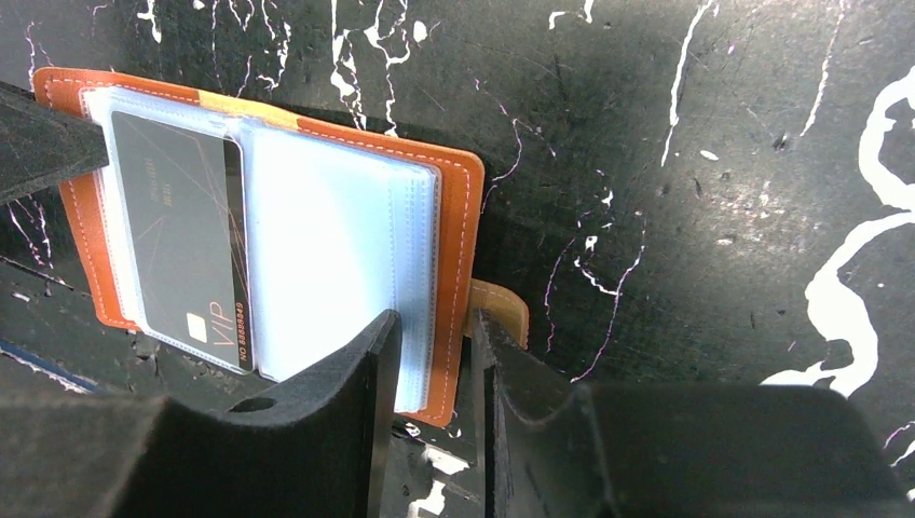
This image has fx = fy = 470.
<question>If this photo were mirrored left to right, would the black card located at (179, 164) end up on the right half?</question>
<answer>yes</answer>
<question>From the wrist camera's view, if the gripper slides right, is it moving toward or away from the black card located at (179, 164)?</question>
<answer>away from</answer>
